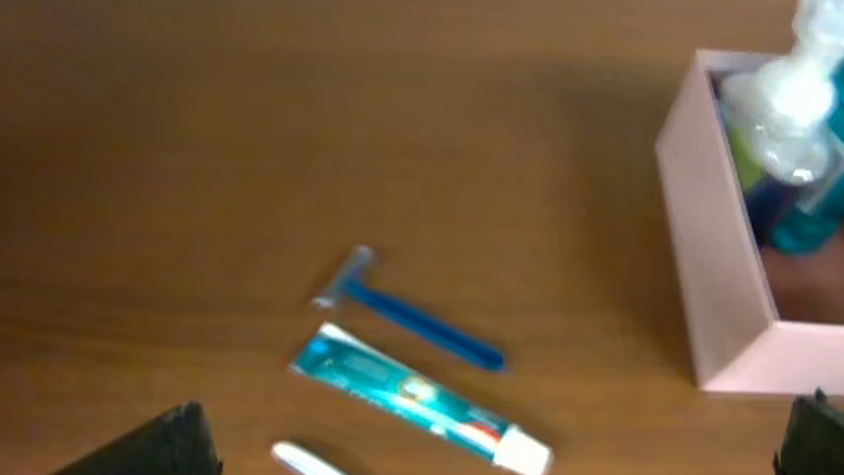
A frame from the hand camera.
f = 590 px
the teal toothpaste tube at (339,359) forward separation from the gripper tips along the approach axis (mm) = 190
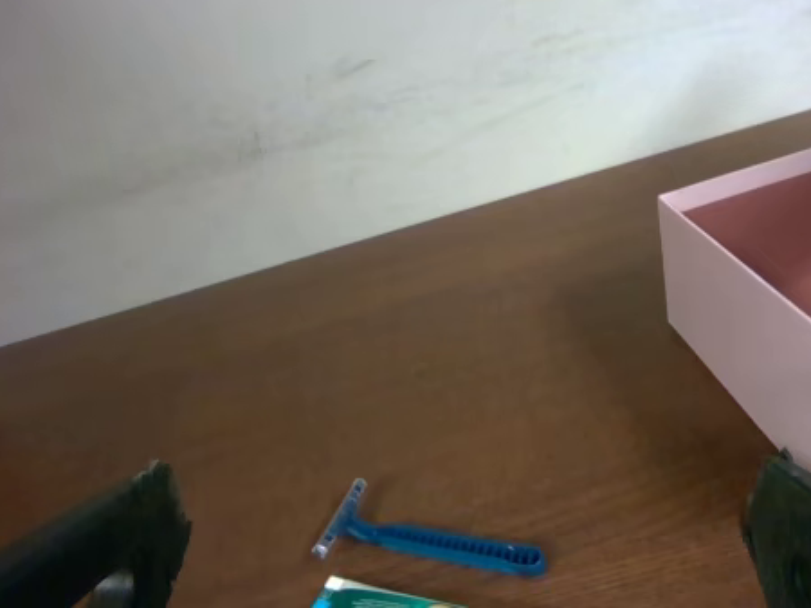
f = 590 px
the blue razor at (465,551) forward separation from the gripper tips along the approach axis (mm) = 123
